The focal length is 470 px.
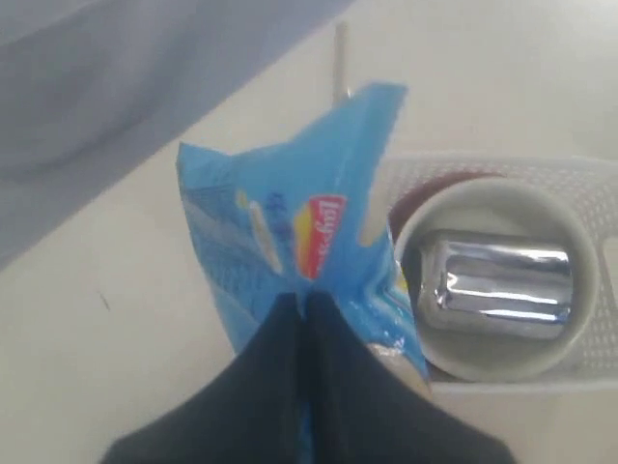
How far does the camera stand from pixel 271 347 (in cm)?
8.7

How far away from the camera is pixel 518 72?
0.466 meters

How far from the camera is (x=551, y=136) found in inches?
17.27

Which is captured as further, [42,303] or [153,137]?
[153,137]

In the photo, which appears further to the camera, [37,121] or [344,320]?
[37,121]

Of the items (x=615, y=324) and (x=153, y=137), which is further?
(x=153, y=137)

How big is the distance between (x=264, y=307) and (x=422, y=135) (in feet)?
1.074

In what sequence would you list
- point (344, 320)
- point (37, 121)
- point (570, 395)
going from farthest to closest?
point (37, 121), point (570, 395), point (344, 320)

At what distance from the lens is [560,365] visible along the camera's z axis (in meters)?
0.335

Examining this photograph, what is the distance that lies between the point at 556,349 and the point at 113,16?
613 millimetres

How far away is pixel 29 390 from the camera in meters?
0.328

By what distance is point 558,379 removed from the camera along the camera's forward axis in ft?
0.947

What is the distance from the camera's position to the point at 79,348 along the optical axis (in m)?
0.341

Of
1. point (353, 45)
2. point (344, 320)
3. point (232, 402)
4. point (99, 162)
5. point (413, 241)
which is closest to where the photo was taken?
point (232, 402)

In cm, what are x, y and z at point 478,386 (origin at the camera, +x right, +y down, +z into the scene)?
(9.4, 9.6, 26.3)

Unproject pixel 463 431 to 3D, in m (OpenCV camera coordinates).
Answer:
(0.019, 0.028, 0.060)

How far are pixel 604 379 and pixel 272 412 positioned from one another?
0.291 meters

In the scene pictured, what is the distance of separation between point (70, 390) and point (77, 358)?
0.021 m

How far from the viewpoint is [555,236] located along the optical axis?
0.304 metres

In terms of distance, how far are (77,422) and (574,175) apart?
37.7cm

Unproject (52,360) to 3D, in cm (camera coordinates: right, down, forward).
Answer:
(-17.8, 10.5, 33.7)

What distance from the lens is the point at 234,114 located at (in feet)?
1.409

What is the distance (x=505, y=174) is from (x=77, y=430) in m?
0.336
